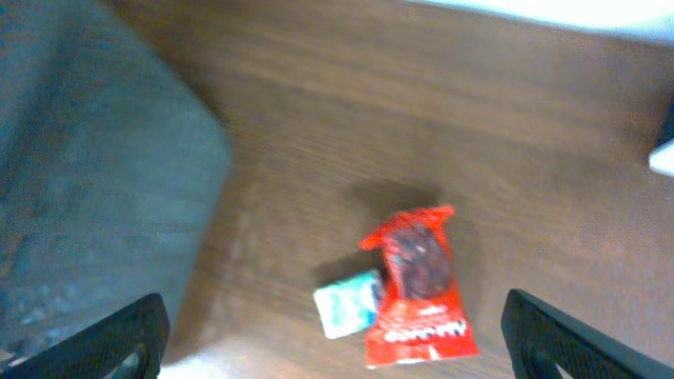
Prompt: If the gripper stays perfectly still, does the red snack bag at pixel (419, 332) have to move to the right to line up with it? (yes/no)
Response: No.

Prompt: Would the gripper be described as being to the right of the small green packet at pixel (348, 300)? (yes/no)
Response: No.

